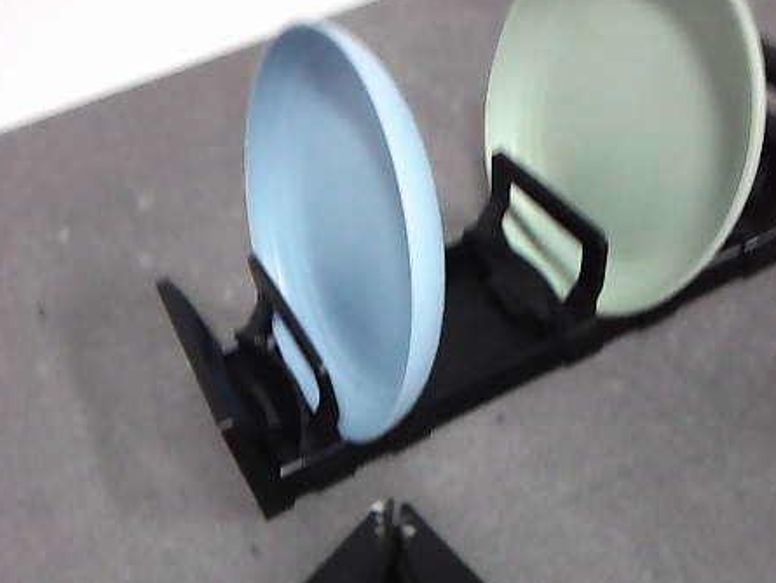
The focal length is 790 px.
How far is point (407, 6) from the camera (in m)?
0.748
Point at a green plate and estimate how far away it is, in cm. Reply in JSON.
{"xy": [630, 95], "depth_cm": 42.7}
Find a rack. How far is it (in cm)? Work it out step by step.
Pixel: (510, 330)
Edges: (503, 155), (599, 347)
Size in pixels = √((599 − 503)² + (347 − 155)²) = 215 px
True size ≈ 12.2 cm
Distance from the camera = focal length × true size ÷ size in pixels = 790 × 12.2 ÷ 215 = 44.8 cm
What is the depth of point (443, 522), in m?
0.389
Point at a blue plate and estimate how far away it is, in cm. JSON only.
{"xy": [339, 185], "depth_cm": 40.4}
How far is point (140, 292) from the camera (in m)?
0.534
